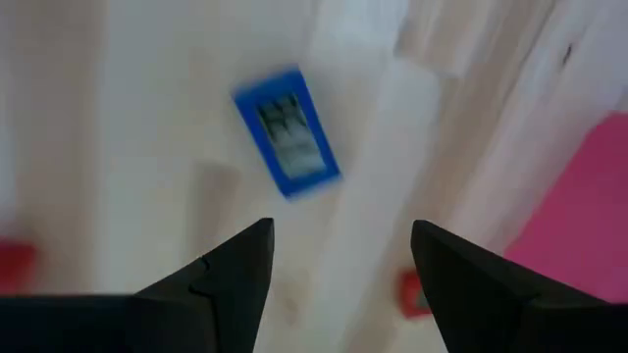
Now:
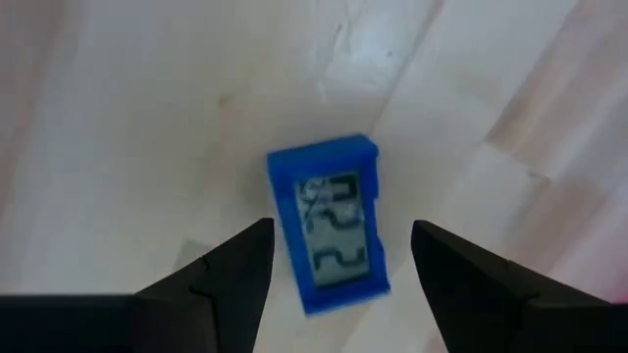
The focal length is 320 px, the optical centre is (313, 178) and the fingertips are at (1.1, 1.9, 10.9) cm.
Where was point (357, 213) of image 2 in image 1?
[304, 124]
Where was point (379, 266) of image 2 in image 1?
[331, 163]
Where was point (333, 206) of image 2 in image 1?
[285, 121]
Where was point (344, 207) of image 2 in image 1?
[293, 120]
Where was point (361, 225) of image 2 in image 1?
[310, 133]
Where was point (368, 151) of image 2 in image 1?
[298, 78]
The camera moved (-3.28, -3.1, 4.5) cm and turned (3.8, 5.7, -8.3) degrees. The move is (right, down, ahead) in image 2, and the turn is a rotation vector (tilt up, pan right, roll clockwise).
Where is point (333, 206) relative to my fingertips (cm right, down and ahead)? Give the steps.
Same point in image 1: (285, 121)
Lens distortion: small
Corrected for the turn = (285, 121) rotated by (-3.8, -5.7, 8.3) degrees = (260, 136)
Parallax in x = 260 − 333 = -73 px
Pixels from centre = 260 − 313 = -53 px
Depth = (focal length × move right − pixels from centre × move ahead) / parallax = (320 × (-3.28) − (-53) × 4.5) / (-73) = (-1049.6 − (-238.5)) / (-73) = -811.1 / (-73) = 11.1 cm
Right of the camera = (x − centre x) × depth / focal length = (333 − 313) × 11.1 / 320 = 0.7 cm
Down from the camera = (y − centre y) × depth / focal length = (206 − 178) × 11.1 / 320 = 1.0 cm
From the fingertips = (right, down, depth) − fingertips = (0.7, 1.0, 11.1) − (1.1, 1.9, 10.9) = (-0.4, -0.9, 0.2) cm
Between the fingers? yes
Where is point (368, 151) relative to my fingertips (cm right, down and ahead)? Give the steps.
Same point in image 1: (298, 78)
Lens distortion: small
Corrected for the turn = (298, 78) rotated by (-3.8, -5.7, 8.3) degrees = (280, 97)
Parallax in x = 280 − 368 = -88 px
Pixels from centre = 280 − 313 = -33 px
Depth = (focal length × move right − pixels from centre × move ahead) / parallax = (320 × (-3.28) − (-33) × 4.5) / (-88) = (-1049.6 − (-148.5)) / (-88) = -901.1 / (-88) = 10.2 cm
Right of the camera = (x − centre x) × depth / focal length = (368 − 313) × 10.2 / 320 = 1.8 cm
Down from the camera = (y − centre y) × depth / focal length = (151 − 178) × 10.2 / 320 = -0.9 cm
From the fingertips = (right, down, depth) − fingertips = (1.8, -0.9, 10.2) − (1.1, 1.9, 10.9) = (0.7, -2.8, -0.7) cm
Between the fingers? no
